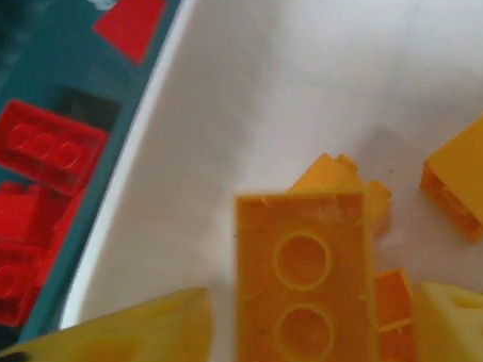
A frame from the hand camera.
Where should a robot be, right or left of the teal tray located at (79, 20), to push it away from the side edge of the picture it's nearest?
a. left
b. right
a. left
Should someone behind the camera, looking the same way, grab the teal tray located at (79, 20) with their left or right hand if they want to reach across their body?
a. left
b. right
b. right
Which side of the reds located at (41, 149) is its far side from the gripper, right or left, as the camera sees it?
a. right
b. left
b. left
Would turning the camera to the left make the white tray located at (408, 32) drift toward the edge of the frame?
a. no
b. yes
b. yes
